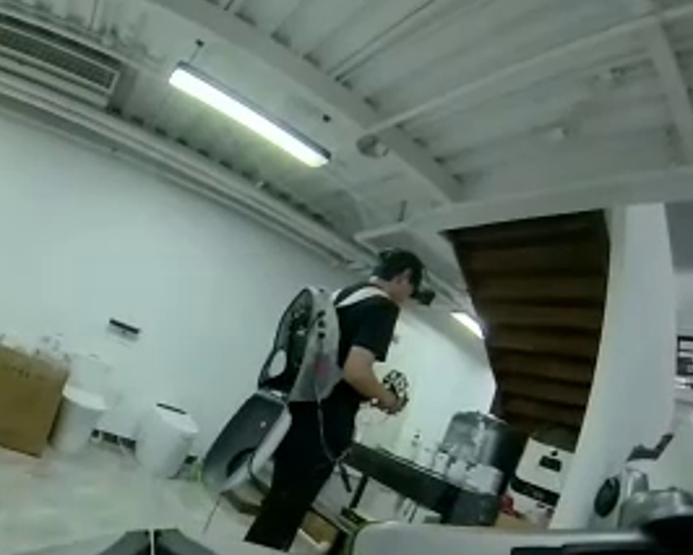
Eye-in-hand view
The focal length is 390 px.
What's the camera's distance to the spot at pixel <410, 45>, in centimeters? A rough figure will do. Roughly 222 cm.
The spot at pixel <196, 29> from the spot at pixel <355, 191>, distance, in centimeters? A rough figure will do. Roughly 195 cm.
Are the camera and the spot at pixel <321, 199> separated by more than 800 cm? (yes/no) no
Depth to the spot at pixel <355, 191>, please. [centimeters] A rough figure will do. Approximately 362 cm.
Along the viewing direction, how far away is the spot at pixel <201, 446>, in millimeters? 3377 mm from the camera.
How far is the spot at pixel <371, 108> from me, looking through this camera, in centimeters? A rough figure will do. The spot at pixel <371, 108> sits about 272 cm away.
